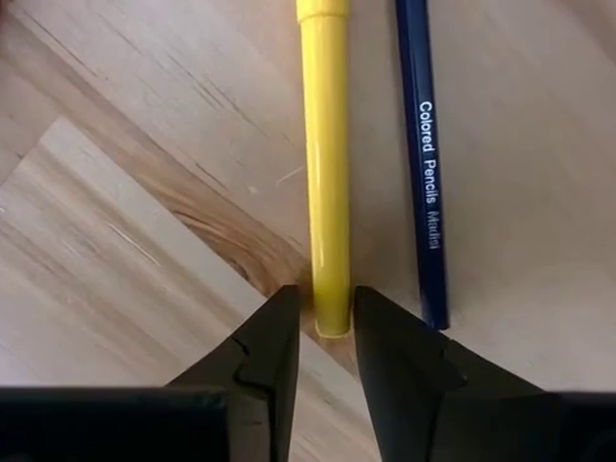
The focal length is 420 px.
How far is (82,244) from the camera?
0.367ft

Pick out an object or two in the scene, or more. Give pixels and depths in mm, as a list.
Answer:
- dark blue coloured pencil [426,193]: 102 mm
- yellow pen [325,153]: 97 mm

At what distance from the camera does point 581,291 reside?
0.122 meters

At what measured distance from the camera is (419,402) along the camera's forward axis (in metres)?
0.062

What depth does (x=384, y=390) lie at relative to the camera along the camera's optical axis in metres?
0.079

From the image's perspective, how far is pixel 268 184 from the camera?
11.3cm

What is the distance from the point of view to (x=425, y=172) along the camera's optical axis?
100 mm

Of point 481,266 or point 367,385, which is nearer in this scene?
point 367,385

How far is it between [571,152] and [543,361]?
61 millimetres

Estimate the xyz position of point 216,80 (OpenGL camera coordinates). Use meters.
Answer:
(-0.024, 0.039, -0.107)

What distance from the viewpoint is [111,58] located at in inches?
4.09

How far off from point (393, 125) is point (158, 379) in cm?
9.8

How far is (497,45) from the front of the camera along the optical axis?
11.0 cm

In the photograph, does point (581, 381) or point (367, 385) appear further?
point (581, 381)

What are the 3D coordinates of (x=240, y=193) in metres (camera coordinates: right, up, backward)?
(-0.018, 0.010, -0.113)

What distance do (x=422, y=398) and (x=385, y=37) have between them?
0.283 feet

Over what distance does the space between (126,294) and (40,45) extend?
68 millimetres
